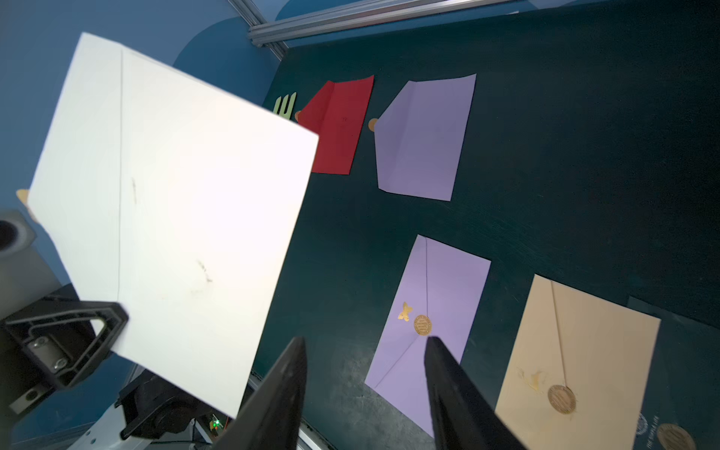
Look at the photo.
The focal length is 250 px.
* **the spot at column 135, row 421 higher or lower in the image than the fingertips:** lower
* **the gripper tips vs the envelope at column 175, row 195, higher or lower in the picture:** lower
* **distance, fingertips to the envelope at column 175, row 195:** 14.8 cm
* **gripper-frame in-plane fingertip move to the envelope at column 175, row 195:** 11.9 cm to the left, then 2.4 cm up
